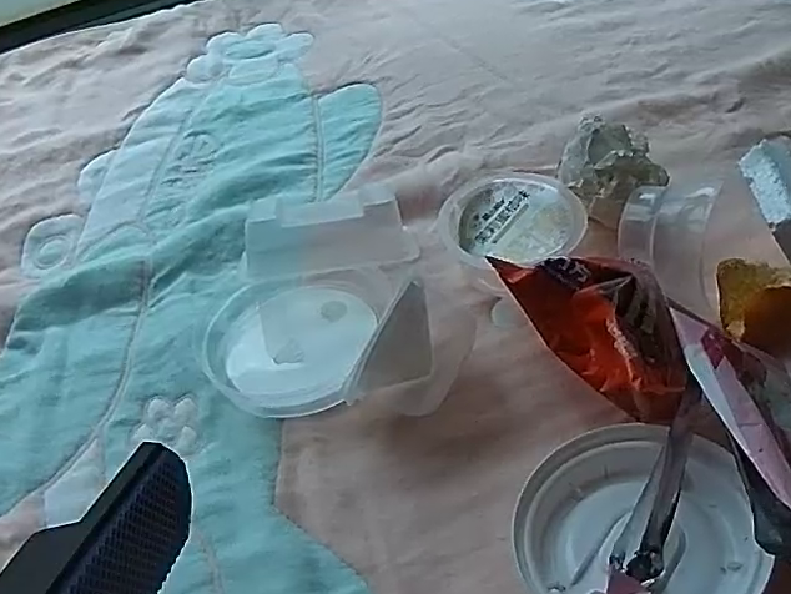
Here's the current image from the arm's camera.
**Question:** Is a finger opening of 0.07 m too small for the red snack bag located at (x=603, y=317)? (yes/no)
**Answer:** No

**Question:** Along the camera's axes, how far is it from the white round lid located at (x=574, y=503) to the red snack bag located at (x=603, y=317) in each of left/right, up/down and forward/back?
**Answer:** Right 0.012 m / up 0.070 m / forward 0.020 m

